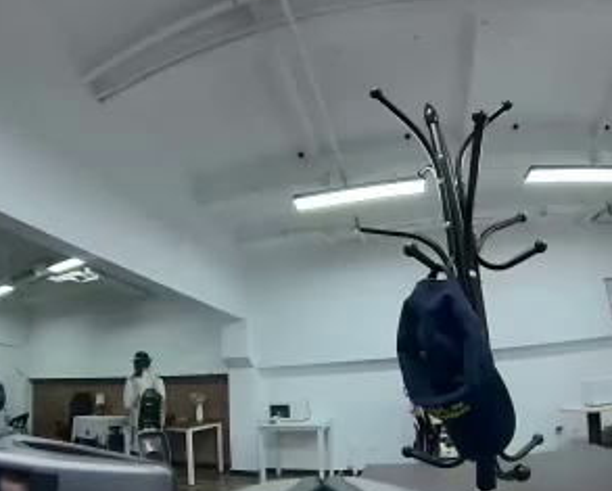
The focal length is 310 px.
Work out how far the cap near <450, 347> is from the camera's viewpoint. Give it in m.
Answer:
0.38 m
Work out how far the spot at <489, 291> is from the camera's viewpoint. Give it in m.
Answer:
3.39 m
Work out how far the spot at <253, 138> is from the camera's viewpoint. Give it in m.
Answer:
3.05 m
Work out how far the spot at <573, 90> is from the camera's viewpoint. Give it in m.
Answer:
2.23 m
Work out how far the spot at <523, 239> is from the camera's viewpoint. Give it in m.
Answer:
3.48 m
